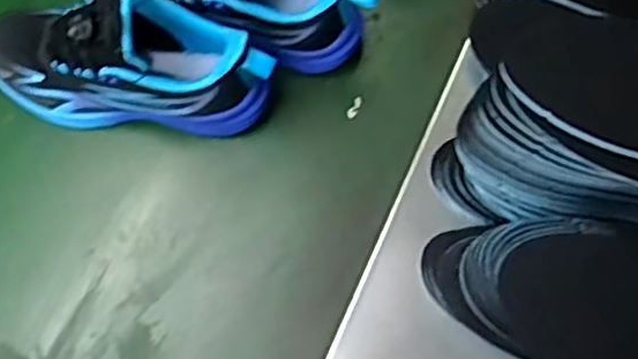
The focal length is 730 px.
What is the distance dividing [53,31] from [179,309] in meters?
0.237

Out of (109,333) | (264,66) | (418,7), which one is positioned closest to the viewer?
(264,66)

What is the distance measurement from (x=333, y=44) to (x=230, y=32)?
97 millimetres

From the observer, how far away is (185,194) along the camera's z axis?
0.597 m

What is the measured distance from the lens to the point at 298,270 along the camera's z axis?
56.9 cm

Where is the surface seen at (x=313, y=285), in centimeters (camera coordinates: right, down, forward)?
(-0.5, 7.9, 56.7)

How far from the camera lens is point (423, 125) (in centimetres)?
60.2

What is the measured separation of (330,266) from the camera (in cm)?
57.3

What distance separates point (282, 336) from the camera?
0.558 metres

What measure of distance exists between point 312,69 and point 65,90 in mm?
200

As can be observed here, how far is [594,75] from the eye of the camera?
1.814 ft

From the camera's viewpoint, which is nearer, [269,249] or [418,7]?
[269,249]

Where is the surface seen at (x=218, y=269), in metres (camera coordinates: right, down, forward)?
(-0.078, 0.068, 0.574)

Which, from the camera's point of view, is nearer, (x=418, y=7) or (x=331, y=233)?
(x=331, y=233)

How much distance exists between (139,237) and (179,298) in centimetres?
6.2

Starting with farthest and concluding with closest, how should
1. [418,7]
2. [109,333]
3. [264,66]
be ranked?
[418,7]
[109,333]
[264,66]

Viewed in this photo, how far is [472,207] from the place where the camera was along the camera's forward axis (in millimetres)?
549

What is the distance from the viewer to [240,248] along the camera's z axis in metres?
0.575

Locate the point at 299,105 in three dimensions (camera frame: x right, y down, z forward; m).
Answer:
(-0.017, -0.063, 0.613)

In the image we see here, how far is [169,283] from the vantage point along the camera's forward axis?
581mm

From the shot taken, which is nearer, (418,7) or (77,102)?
(77,102)

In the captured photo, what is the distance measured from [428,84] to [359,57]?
0.065 m

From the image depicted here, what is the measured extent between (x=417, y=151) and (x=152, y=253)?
0.227m
